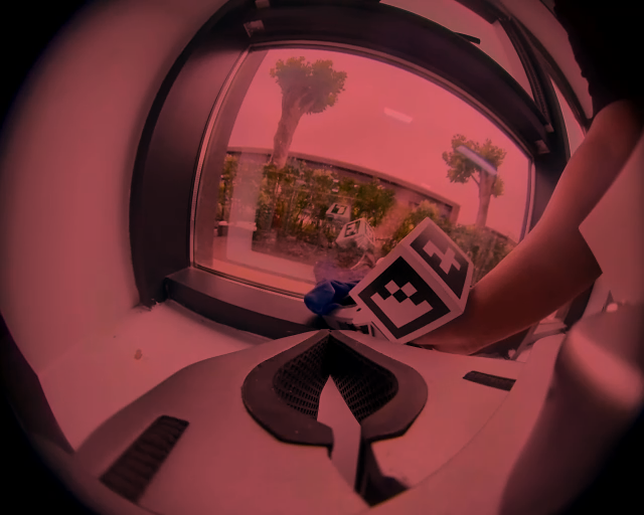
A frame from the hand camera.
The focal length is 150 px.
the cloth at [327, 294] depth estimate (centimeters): 21.7
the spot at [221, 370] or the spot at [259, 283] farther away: spot at [259, 283]
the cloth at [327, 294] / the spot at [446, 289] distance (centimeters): 15.9
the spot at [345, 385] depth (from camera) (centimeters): 8.3
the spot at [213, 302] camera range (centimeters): 22.4
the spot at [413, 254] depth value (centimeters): 9.0
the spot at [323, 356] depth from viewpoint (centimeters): 9.4
